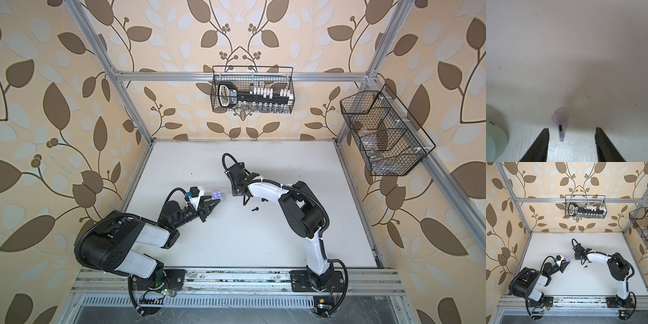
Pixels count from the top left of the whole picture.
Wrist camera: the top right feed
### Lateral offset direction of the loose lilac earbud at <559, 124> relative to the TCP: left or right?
Left

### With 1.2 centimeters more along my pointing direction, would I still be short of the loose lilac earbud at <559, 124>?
Yes

